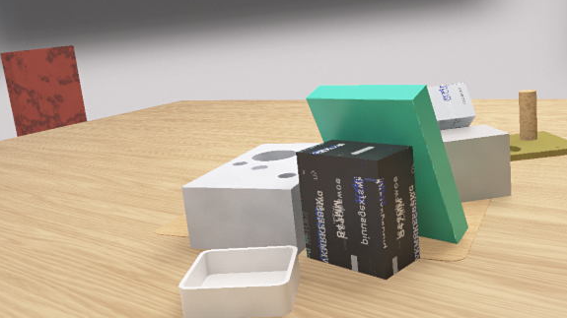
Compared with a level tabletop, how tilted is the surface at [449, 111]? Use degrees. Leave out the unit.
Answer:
52
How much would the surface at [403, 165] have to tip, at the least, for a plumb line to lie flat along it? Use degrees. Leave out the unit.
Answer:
0
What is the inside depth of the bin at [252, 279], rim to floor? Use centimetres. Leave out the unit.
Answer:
2.1
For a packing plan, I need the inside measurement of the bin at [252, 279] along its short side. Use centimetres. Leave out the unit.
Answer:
6.6
